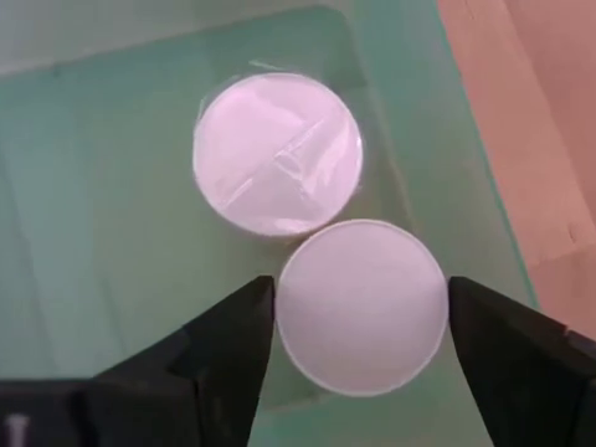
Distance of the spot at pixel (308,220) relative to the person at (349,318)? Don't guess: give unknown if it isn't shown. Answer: unknown
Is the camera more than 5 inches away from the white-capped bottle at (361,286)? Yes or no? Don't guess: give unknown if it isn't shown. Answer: no
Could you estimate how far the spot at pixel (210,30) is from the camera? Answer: 7.6 inches
